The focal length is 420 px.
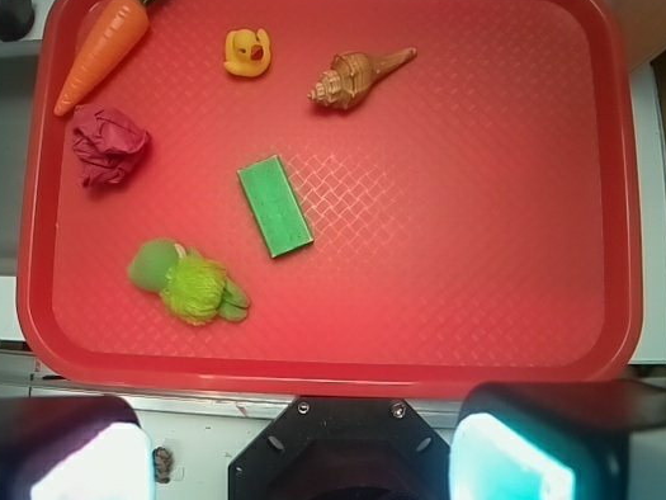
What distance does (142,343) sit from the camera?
0.881 ft

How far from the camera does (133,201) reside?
27.9 centimetres

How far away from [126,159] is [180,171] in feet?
0.121

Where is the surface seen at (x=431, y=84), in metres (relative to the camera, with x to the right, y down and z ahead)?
(0.070, -0.116, 0.303)

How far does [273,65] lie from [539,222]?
0.215 m

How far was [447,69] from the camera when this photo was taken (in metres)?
0.305

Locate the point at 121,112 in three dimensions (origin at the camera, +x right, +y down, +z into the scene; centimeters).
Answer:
(-13.8, -9.1, 26.1)

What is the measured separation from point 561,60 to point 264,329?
287 millimetres

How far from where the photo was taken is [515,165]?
300mm

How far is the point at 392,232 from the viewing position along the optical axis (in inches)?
11.35

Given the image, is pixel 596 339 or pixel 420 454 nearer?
pixel 420 454

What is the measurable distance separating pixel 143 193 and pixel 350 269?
152 millimetres

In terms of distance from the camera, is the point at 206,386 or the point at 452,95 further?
the point at 452,95

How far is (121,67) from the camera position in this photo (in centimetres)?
29.1

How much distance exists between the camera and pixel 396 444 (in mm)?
255

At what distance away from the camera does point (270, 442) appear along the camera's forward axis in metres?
0.256

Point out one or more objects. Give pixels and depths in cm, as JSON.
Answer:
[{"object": "carrot", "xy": [104, 46], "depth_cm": 27.2}]
